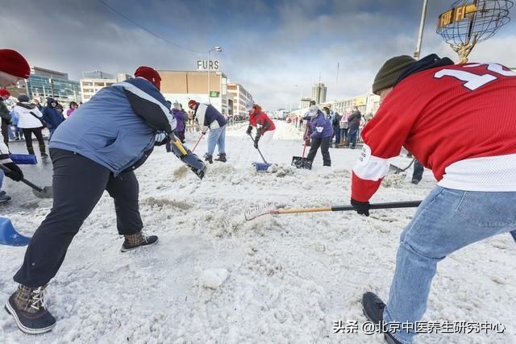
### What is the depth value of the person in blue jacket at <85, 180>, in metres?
1.640

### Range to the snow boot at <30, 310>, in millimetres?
1573

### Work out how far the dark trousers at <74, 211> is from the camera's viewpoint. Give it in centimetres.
161.5

